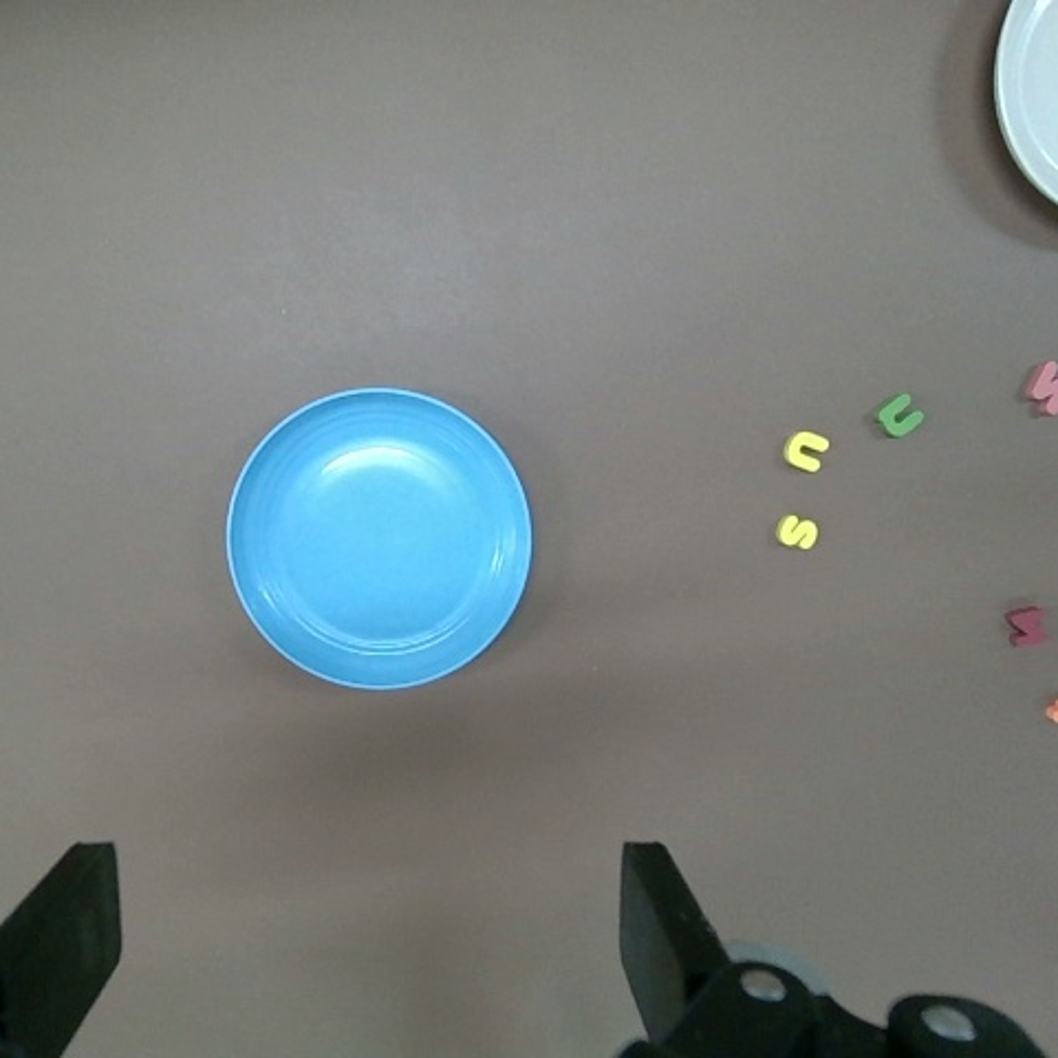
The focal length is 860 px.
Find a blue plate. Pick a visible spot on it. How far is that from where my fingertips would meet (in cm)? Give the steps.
Where the fingertips would meet: at (372, 861), depth ≈ 16.4 cm
Blue plate: at (378, 516), depth ≈ 57.1 cm
Ahead = object depth - fingertip depth = 57.1 - 16.4 = 40.7 cm
Right of the fingertips ≈ -2.1 cm
Down from the fingertips ≈ -7.7 cm
Straight-line distance = √(ahead² + right² + down²) = √(40.7² + (-2.1)² + (-7.7)²) = 41.5 cm
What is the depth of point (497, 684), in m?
0.592
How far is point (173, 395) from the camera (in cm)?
56.6
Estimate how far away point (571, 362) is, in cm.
56.1
